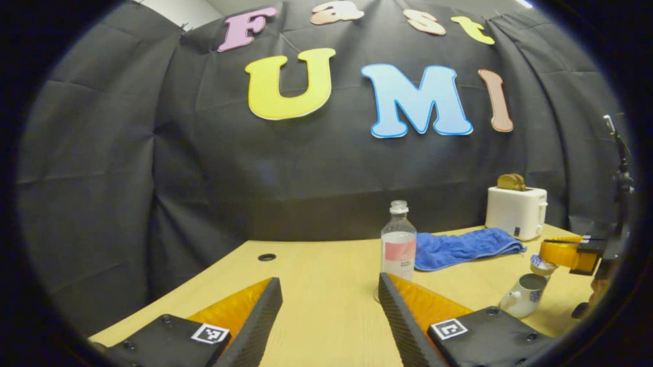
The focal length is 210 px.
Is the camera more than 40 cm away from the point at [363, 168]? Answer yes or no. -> Yes.
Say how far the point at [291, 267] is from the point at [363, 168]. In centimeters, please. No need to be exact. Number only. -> 40
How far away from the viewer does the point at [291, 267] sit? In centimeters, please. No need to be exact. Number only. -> 52
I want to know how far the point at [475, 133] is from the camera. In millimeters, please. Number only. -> 598
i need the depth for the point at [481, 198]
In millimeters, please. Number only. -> 618
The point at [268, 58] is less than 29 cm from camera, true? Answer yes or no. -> No.
